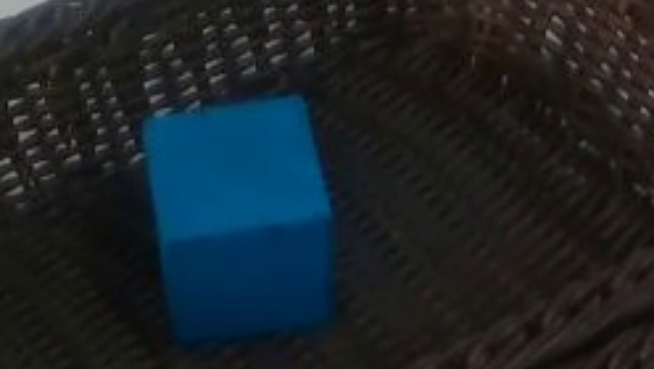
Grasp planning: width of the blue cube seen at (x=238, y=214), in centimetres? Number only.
5.0
